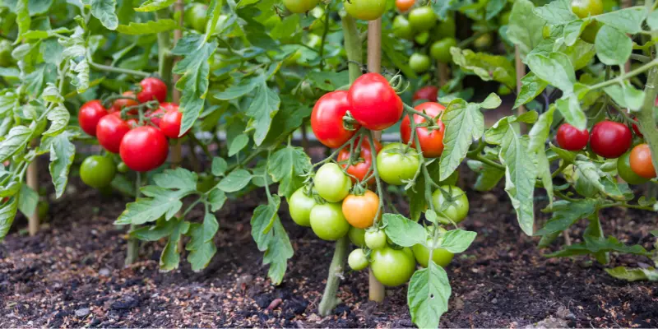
the green tomato at column 392, row 266 width, estimated:
5 centimetres
the tomato cluster at column 130, row 131 width, estimated:
13 centimetres
the ripening tomato at column 331, row 119 width, estimated:
7 centimetres
the green tomato at column 392, row 266 or the tomato cluster at column 130, row 131 nearer camera:
the green tomato
